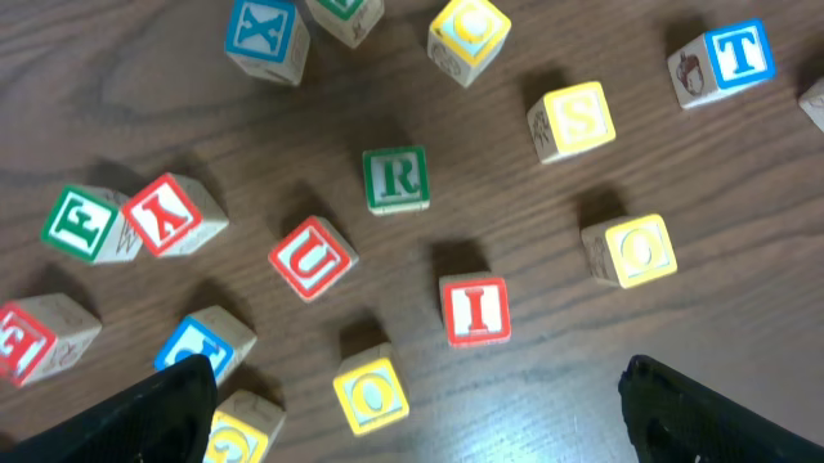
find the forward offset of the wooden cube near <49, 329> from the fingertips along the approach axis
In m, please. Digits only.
0.087
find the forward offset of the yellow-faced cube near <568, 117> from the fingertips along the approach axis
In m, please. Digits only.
0.135
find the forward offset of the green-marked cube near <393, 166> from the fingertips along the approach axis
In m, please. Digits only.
0.123
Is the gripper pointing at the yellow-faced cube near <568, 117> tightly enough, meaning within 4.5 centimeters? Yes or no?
no
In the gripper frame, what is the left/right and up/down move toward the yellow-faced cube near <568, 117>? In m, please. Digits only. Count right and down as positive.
(0.075, -0.033)
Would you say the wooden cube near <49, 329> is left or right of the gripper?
left
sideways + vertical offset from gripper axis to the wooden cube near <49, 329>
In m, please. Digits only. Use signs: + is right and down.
(-0.175, 0.058)
